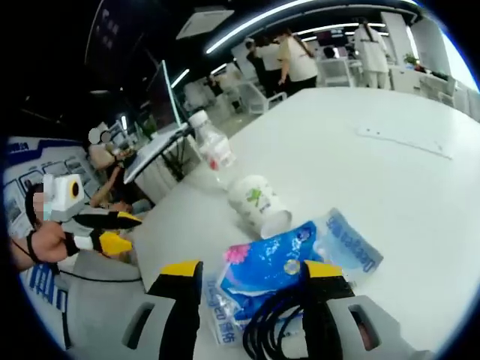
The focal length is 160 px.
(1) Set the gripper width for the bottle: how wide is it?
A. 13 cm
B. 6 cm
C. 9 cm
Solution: B
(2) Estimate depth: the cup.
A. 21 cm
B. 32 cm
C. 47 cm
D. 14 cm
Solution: A
